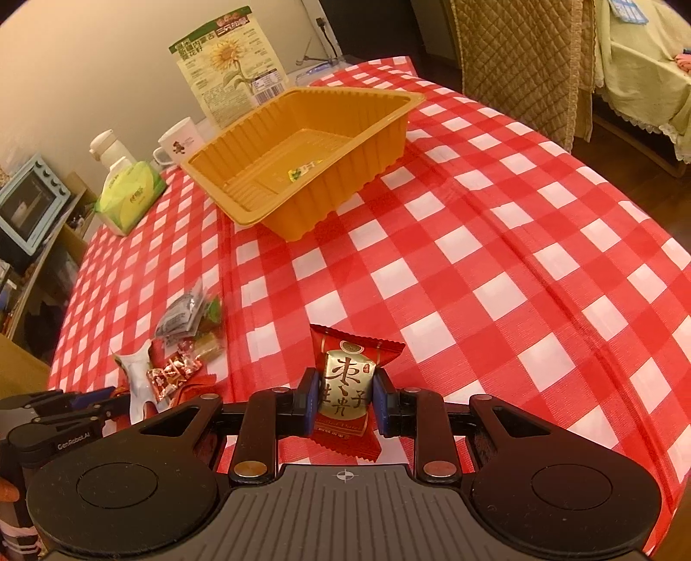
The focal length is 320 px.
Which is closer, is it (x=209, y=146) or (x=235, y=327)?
(x=235, y=327)

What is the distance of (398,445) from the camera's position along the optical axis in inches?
6.64

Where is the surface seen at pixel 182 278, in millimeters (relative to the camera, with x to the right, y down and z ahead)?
(-188, -23, 343)

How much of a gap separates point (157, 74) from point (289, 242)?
4.053ft

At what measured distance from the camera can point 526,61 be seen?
1.761 feet

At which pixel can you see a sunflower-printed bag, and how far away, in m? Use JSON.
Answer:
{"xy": [231, 69], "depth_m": 0.521}

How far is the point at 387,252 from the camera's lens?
0.839ft

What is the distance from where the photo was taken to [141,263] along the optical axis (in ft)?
1.375

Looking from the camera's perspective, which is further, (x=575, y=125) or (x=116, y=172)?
(x=575, y=125)

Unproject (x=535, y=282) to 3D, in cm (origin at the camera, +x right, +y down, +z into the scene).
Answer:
(13.1, -1.1, 19.4)

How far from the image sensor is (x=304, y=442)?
191 mm

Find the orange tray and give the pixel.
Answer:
(354,160)

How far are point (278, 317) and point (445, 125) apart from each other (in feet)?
0.967

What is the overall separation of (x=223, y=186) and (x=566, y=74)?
0.742m

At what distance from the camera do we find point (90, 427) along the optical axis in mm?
180

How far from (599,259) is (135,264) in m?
0.567

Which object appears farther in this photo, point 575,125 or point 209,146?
point 575,125

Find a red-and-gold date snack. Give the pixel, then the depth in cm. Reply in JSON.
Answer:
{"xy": [346, 384], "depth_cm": 12.6}

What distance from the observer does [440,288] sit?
8.68 inches

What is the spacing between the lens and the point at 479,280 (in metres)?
0.212
